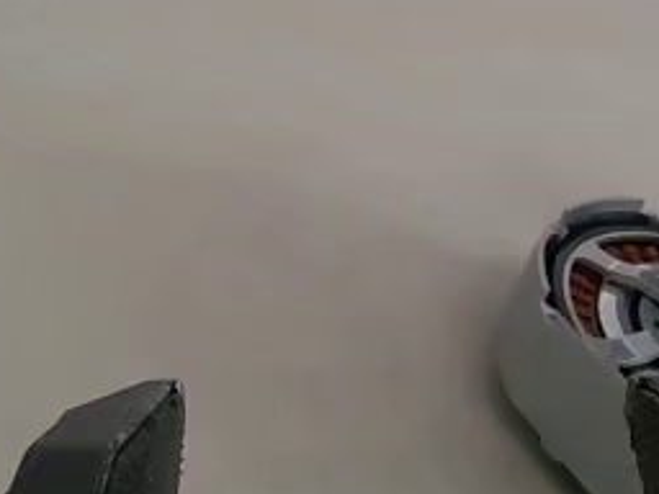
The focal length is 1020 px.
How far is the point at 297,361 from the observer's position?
0.723ft

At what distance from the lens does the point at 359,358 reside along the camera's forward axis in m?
0.228

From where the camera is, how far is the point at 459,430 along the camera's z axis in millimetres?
220

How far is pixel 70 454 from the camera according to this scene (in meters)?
0.078

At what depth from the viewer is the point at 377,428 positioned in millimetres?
212

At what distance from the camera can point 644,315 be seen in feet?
0.717

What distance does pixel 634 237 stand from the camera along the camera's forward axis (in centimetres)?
24.0

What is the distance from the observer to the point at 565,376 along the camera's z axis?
20.8cm

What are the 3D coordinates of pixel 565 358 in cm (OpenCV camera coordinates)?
(4.8, 2.3, 20.8)

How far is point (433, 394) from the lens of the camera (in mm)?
228
